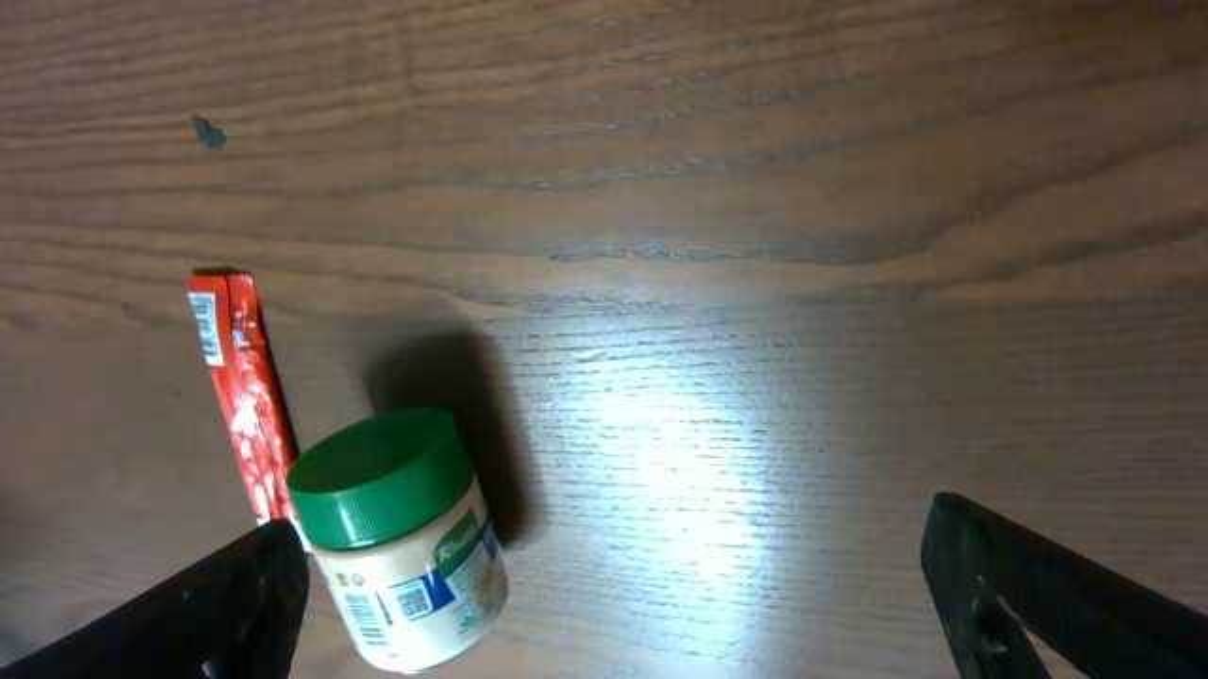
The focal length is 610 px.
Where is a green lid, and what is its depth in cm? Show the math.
Position in the image: (384, 474)
Endpoints: (296, 511), (461, 447)
Span in the image = sqrt((461 - 296)**2 + (511 - 447)**2) = 177 px
Actual span ~ 6.0 cm
Distance from the camera = focal length * actual span / span in the image = 610 * 6.0 / 177 = 20.7 cm
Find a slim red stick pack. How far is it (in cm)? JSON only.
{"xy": [223, 300], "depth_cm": 26.6}
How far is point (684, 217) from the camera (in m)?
0.21
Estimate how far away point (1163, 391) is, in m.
0.19
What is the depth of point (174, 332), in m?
0.29
